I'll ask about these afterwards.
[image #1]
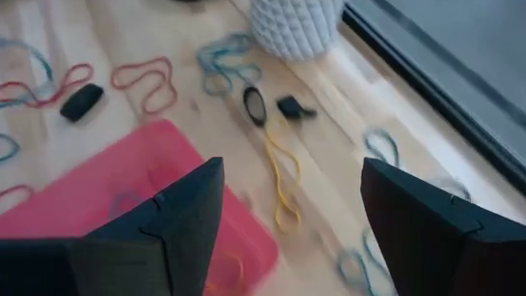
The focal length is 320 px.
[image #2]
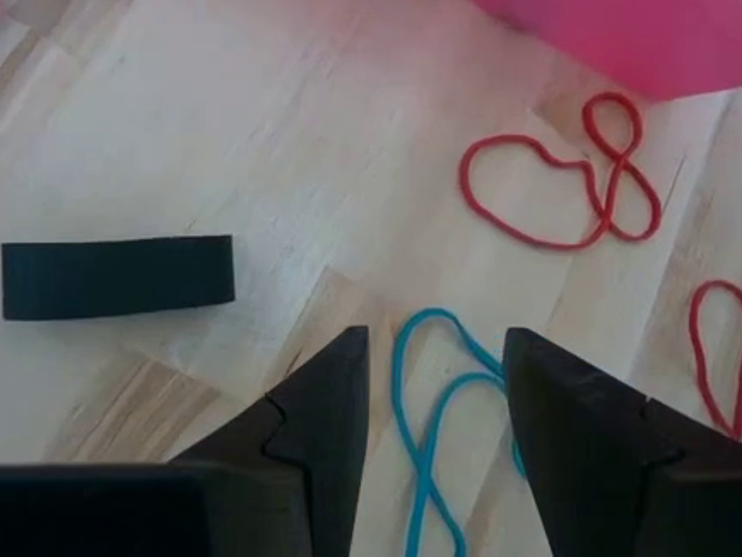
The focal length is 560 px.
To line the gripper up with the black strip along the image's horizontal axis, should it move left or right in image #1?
right
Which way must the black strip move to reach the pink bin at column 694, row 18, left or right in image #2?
right
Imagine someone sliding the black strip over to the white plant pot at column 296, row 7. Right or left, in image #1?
left
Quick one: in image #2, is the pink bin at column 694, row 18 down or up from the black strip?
up
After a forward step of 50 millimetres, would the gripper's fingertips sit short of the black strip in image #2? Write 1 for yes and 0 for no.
0
